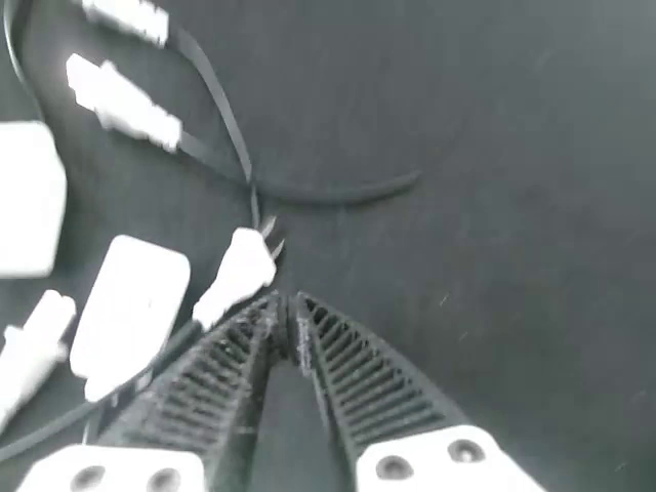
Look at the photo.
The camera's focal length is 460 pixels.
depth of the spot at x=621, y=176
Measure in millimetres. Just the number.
285
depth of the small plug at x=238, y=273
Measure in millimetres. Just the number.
194
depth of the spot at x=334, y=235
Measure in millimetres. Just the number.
225
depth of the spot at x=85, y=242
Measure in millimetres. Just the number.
196
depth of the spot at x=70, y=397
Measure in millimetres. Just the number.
176
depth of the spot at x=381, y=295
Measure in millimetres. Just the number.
221
